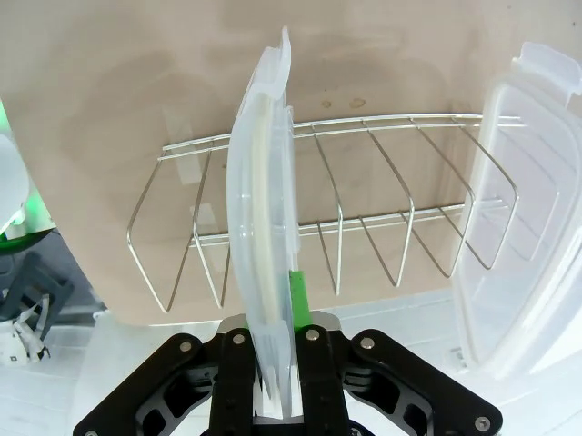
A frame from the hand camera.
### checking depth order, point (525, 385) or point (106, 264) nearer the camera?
Point (106, 264) is closest.

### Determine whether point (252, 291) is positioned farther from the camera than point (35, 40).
No

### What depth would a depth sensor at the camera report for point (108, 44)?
That's 18.4 centimeters.

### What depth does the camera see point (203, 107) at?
Depth: 22.0 centimeters.

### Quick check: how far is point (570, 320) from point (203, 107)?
Around 25.8 centimeters, point to point.

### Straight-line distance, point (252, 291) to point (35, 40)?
roughly 25.5 centimeters

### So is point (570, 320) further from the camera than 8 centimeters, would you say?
Yes

